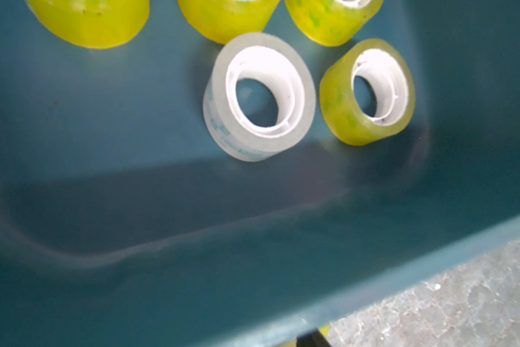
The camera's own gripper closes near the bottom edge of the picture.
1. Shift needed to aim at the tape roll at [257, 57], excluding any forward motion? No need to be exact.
14 millimeters to the right / 92 millimeters up
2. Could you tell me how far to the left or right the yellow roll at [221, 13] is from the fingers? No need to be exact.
2 millimeters to the left
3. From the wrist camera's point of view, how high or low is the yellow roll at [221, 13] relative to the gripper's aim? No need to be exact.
108 millimeters up
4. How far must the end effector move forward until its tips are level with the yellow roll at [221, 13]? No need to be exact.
66 millimeters
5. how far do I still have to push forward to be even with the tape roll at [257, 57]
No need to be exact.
59 millimeters
